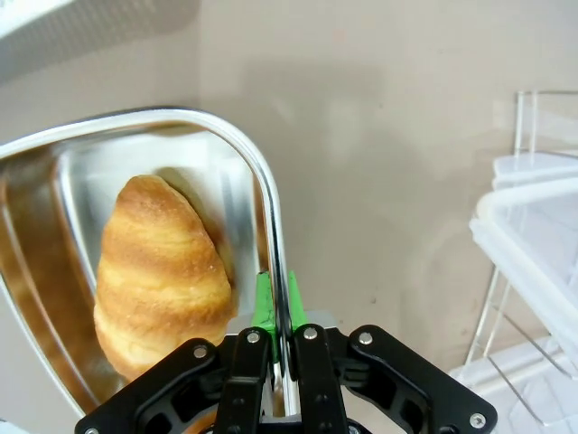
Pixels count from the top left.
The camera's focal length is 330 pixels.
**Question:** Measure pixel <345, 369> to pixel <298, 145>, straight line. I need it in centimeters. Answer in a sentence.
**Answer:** The real-world distance between pixel <345, 369> and pixel <298, 145> is approximately 12.6 cm.

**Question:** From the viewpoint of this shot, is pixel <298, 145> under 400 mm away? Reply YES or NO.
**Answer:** YES

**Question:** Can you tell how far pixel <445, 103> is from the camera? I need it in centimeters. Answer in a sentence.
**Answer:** Relative to the camera, pixel <445, 103> sits at a depth of 17.3 cm.

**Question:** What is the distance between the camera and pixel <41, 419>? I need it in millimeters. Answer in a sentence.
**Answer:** Pixel <41, 419> is at a depth of 296 mm.

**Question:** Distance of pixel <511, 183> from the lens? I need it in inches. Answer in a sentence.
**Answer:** The camera sees pixel <511, 183> at a depth of 7.0 in.

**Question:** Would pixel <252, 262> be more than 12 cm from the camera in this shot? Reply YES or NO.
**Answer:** YES

